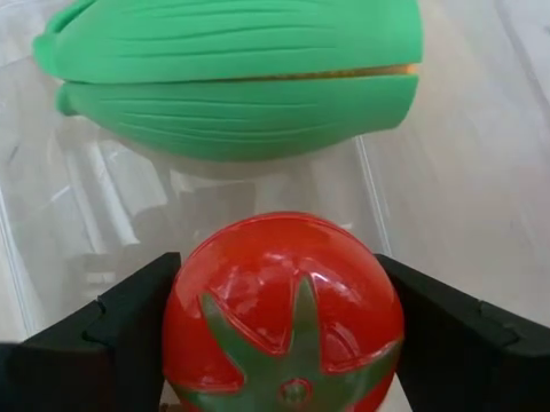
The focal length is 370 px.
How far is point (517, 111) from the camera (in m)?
0.131
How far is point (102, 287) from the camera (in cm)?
12.2
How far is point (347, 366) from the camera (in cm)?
6.8
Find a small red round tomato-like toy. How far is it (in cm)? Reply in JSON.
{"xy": [283, 326], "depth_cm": 6.7}
